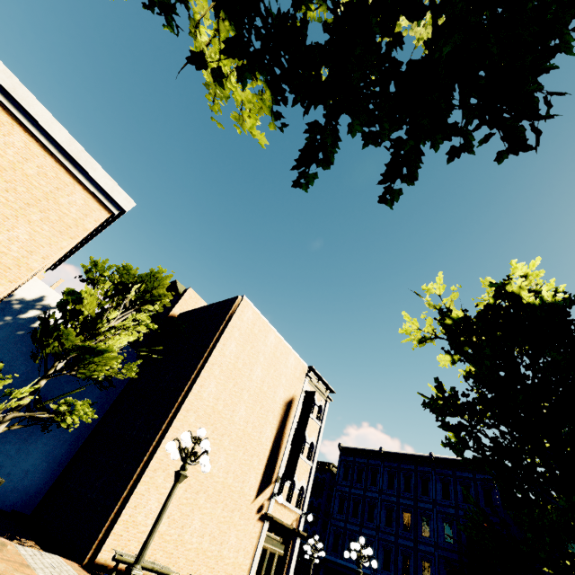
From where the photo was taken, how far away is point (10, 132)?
9.52 metres

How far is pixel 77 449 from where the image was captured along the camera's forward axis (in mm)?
14125

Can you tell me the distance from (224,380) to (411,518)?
81.1 ft

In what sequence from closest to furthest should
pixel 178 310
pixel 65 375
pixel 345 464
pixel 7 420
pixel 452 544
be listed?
pixel 7 420
pixel 65 375
pixel 178 310
pixel 452 544
pixel 345 464

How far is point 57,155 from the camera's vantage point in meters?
10.4

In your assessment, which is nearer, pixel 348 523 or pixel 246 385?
pixel 246 385

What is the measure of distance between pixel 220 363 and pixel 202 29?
13.4 metres

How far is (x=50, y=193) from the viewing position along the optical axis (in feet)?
33.0

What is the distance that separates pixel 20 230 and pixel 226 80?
10191 mm

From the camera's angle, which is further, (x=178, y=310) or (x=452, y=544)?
(x=452, y=544)

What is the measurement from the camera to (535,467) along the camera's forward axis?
7.32 meters

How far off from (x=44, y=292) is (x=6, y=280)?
6947 mm

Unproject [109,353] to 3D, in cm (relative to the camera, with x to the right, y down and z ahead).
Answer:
(-674, 249, 1086)

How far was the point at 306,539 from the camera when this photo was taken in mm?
30250

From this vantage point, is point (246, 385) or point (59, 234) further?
point (246, 385)

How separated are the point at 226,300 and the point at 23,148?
34.6 feet

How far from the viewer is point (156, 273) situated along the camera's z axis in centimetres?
1398

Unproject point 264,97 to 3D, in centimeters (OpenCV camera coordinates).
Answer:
(-21, -175, 265)

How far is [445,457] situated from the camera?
27203mm

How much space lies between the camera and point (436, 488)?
26500mm

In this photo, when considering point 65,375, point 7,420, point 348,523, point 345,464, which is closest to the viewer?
point 7,420

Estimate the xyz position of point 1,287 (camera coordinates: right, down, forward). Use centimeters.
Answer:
(-848, -1, 852)

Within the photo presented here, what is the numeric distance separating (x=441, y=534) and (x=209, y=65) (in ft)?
112
